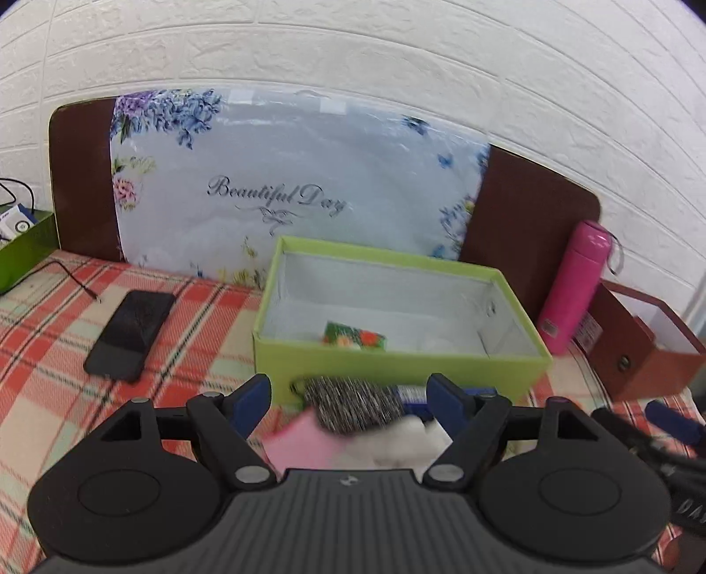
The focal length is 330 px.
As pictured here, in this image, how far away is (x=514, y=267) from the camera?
1.373 ft

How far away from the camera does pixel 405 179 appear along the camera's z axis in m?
0.360

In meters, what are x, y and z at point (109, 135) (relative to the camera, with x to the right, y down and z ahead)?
(-0.324, -0.220, 0.316)

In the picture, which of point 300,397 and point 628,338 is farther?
point 628,338

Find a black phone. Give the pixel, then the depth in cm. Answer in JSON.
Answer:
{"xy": [130, 333], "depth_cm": 30.6}

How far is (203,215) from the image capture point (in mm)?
387

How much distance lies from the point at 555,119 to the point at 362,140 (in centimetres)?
26.2

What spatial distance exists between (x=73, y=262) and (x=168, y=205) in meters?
0.220

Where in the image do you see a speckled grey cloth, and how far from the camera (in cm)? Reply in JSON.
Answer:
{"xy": [353, 404], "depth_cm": 23.9}

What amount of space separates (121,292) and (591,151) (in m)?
0.679

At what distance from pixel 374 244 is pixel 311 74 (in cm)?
22.5

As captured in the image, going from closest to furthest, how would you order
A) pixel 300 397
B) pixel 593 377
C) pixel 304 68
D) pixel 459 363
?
pixel 459 363
pixel 300 397
pixel 304 68
pixel 593 377

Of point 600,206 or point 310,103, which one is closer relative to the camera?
point 310,103

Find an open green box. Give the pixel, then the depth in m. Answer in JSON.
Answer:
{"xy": [397, 366], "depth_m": 0.257}

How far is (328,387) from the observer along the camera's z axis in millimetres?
251

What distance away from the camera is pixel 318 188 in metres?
0.368

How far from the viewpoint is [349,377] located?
0.264m

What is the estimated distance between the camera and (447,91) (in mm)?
317

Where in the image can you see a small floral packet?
(355, 337)

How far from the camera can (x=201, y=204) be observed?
0.378m

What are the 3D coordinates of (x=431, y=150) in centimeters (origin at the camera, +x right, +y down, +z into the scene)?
(9.5, -16.8, 33.9)

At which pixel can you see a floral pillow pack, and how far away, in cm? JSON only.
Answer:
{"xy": [287, 185], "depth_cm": 36.7}
